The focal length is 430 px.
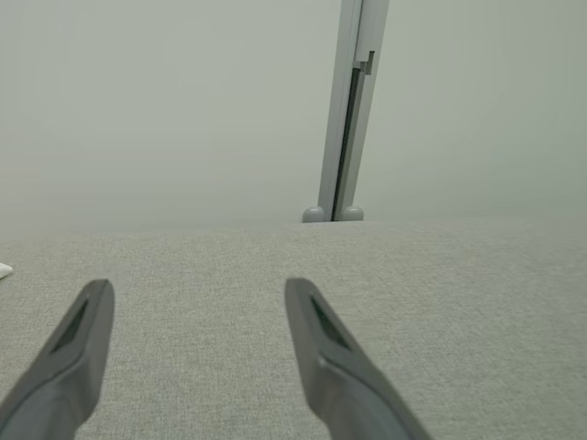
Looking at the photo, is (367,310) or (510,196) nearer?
(367,310)

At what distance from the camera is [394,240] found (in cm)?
45.3

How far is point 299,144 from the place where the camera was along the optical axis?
0.776 meters

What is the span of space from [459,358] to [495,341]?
0.120ft

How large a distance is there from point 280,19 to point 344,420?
0.696 m

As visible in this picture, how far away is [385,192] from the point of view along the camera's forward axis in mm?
853

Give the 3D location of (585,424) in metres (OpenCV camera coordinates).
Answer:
(0.162, 0.115, 0.258)

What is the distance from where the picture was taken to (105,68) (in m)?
0.652

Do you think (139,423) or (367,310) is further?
(367,310)

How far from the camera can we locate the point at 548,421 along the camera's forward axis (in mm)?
256

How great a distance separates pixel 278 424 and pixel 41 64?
2.137 feet

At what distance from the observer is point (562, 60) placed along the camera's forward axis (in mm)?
799

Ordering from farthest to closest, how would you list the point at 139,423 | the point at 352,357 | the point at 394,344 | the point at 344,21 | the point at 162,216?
the point at 162,216 → the point at 344,21 → the point at 394,344 → the point at 139,423 → the point at 352,357

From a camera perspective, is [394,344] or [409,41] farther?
[409,41]

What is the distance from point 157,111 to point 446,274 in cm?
51.5

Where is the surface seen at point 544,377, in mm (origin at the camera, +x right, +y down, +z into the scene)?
(154, 98, 287)

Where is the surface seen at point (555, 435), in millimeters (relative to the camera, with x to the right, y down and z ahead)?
(142, 117, 249)

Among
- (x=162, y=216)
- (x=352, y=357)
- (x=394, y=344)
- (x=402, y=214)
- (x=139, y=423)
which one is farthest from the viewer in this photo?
(x=402, y=214)

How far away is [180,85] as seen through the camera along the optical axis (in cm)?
68.8

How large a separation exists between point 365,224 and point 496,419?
0.267 m

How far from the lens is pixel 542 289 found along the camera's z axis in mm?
380

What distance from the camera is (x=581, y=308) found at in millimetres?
358

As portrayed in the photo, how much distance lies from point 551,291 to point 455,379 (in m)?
0.152
